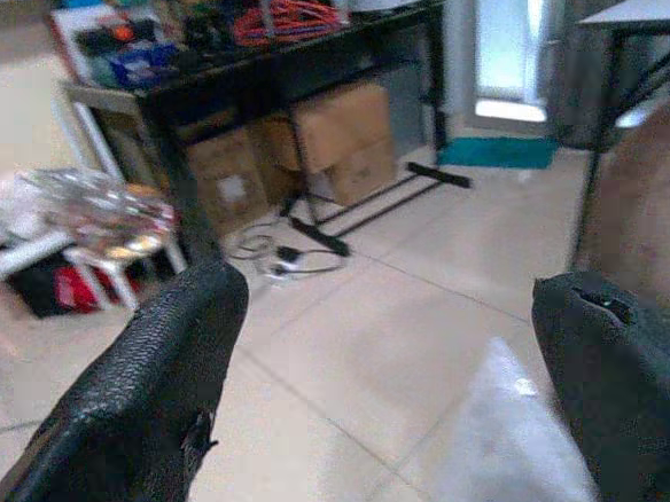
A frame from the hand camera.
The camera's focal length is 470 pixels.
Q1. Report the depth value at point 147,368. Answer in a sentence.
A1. The camera sees point 147,368 at a depth of 6.5 cm.

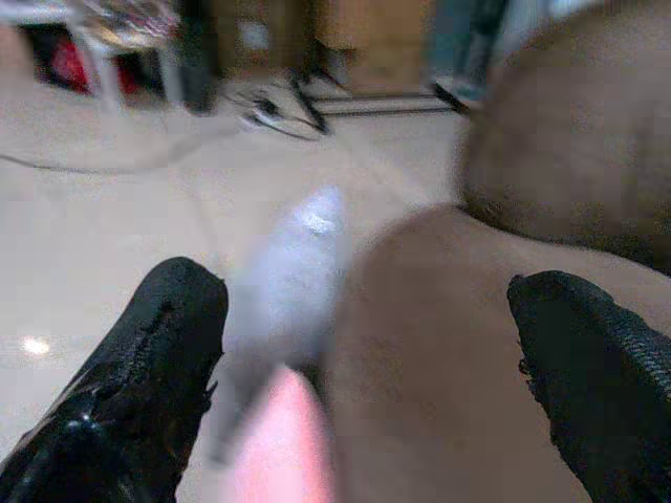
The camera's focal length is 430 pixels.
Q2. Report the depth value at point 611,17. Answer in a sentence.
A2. The camera sees point 611,17 at a depth of 48.0 cm.

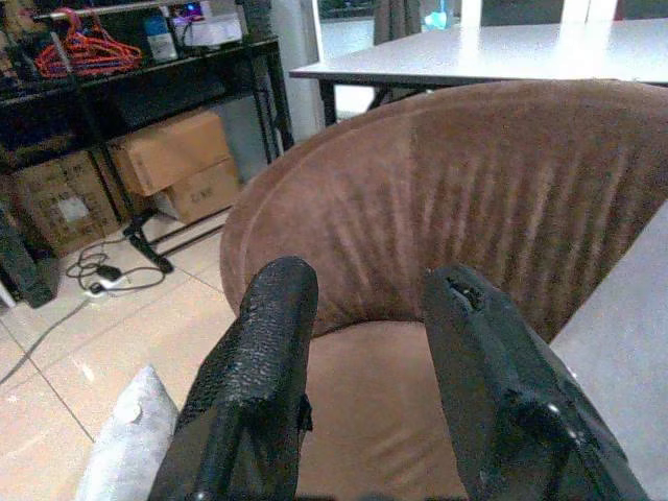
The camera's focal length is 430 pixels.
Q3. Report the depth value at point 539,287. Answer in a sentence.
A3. The camera sees point 539,287 at a depth of 57.8 cm.

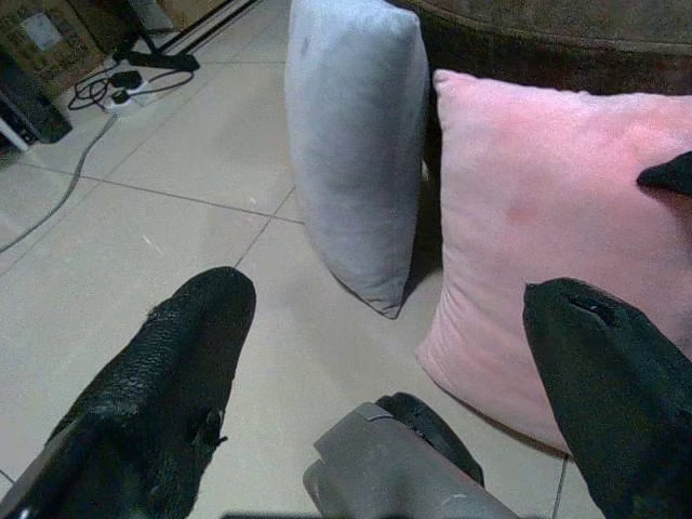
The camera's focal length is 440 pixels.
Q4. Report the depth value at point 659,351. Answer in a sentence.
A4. The camera sees point 659,351 at a depth of 6.9 cm.

